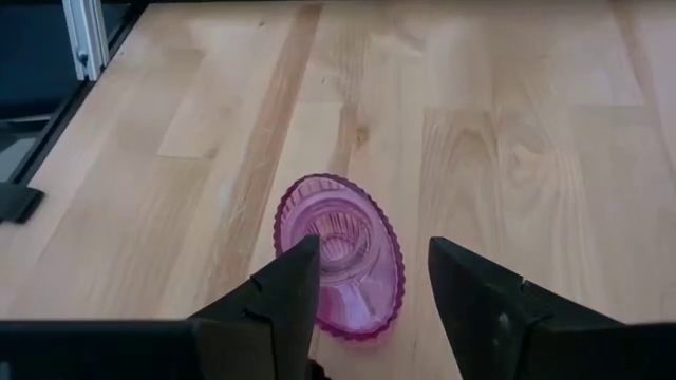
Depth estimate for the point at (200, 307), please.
Around 6.5 in.
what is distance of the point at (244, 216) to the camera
Around 7.2 in.
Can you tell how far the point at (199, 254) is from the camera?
Around 7.0 in.
